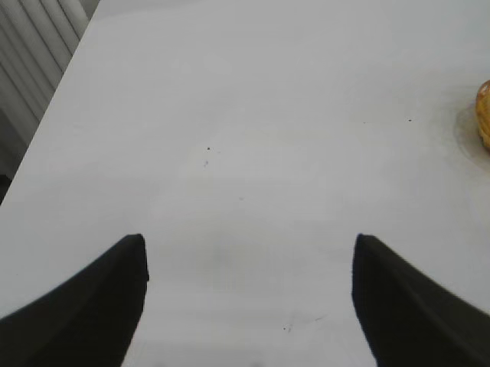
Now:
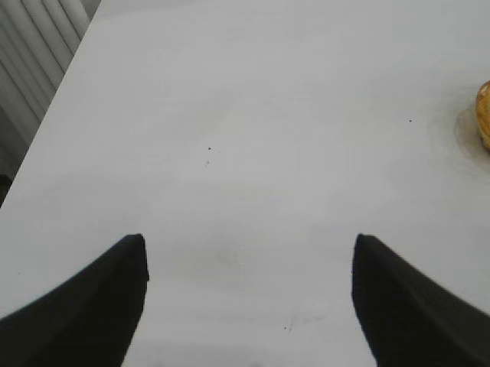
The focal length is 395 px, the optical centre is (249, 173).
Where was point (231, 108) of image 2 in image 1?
[231, 108]
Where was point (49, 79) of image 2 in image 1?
[48, 79]
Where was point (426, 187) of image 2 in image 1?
[425, 187]
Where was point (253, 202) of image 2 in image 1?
[252, 201]
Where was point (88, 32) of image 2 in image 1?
[86, 32]
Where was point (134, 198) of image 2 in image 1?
[133, 198]
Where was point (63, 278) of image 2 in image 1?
[62, 278]
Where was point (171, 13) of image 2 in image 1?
[170, 13]
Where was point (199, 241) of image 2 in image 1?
[198, 241]
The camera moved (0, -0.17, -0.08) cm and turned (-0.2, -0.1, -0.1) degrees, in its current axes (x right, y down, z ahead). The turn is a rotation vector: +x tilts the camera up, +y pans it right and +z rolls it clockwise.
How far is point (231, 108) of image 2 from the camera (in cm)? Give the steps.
Same point in image 1: (231, 108)
Lens distortion: small
Corrected for the turn = (231, 108) rotated by (0.2, 0.1, 0.1) degrees = (232, 107)
Disparity in x = 232 - 231 = 1 px, too small to triangulate
Depth by eye ≈ 49.4 cm
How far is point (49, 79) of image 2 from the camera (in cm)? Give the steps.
Same point in image 1: (48, 79)
Lens distortion: small
Corrected for the turn = (48, 79) rotated by (0.2, 0.1, 0.1) degrees = (49, 77)
Disparity in y = 77 - 79 = -2 px, too small to triangulate
Depth by eye ≈ 79.1 cm
